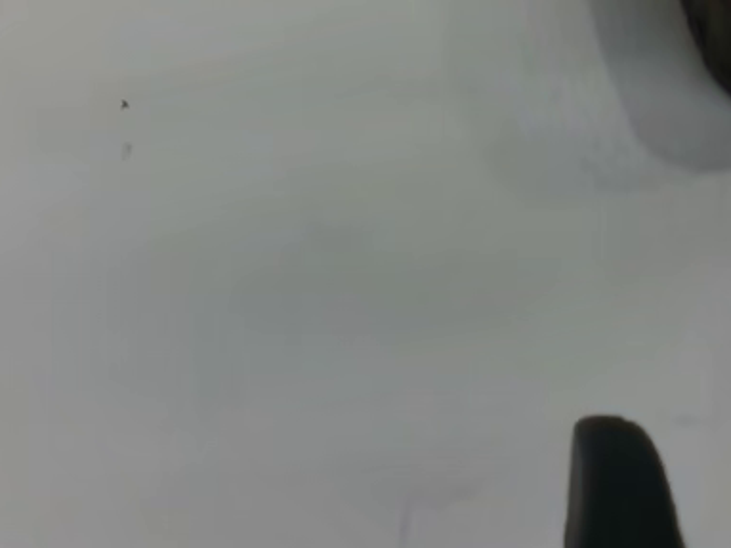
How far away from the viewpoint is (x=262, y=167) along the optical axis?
48.1 cm

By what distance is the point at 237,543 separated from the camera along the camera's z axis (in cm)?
42.4

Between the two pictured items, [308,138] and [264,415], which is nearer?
[264,415]

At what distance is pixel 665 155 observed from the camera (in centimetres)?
47.7

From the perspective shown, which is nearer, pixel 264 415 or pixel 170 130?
pixel 264 415

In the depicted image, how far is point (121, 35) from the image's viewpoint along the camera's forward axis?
0.507m

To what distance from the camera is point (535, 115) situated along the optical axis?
48.6cm

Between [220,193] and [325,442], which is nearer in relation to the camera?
[325,442]

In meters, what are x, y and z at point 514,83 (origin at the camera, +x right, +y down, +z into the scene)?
(0.063, -0.081, 0.492)

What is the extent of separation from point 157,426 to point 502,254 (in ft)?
0.487

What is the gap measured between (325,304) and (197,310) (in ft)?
0.163

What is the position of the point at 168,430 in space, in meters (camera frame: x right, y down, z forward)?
(-0.073, 0.058, 0.441)

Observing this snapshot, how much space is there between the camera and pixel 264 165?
481mm

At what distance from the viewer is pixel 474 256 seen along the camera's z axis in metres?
0.463

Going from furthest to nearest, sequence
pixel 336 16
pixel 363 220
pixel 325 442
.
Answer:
pixel 336 16 > pixel 363 220 > pixel 325 442

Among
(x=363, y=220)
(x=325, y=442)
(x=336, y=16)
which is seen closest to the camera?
(x=325, y=442)

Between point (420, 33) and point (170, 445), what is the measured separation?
204 mm

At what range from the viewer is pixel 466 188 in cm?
47.4

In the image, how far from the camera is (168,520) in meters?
0.428

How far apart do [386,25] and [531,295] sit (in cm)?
13.8

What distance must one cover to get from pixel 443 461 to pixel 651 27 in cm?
21.1

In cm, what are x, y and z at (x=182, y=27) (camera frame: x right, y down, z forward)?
(-7.9, -10.7, 50.8)

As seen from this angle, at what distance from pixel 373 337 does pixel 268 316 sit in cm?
4.2
